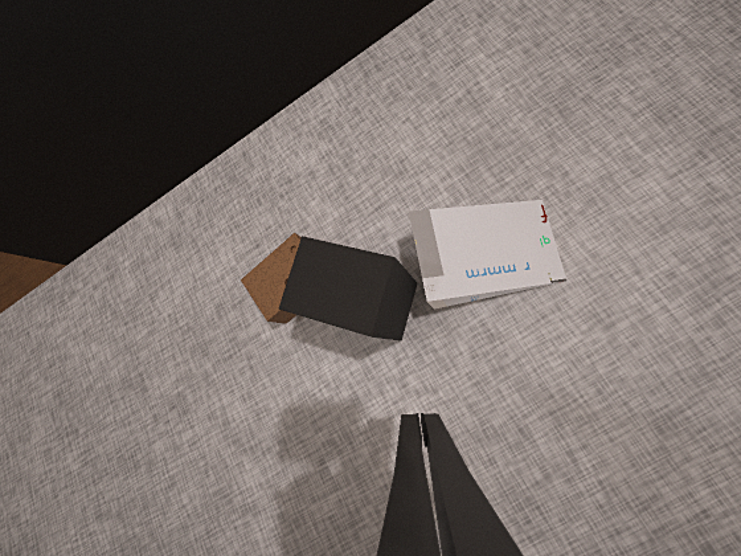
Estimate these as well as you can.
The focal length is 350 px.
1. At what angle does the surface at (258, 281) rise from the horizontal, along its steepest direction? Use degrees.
0
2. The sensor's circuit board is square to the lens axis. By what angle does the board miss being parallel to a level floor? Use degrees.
20
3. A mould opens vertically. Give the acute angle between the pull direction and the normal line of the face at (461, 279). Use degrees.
24
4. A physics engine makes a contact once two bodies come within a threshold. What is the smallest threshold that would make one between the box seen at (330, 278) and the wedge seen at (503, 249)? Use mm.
9
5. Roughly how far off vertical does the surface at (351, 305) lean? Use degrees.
90
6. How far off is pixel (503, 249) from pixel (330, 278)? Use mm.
133
